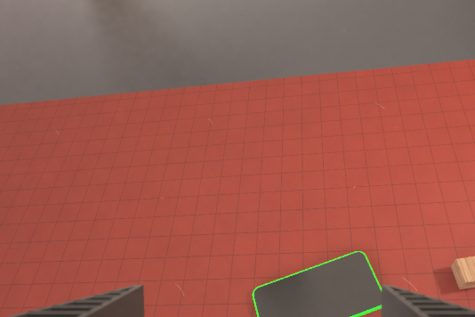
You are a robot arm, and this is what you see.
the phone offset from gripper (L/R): 1.8 in to the right
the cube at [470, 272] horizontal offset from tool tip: 8.0 in to the right
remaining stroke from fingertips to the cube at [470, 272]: 9.3 in
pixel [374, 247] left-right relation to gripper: right
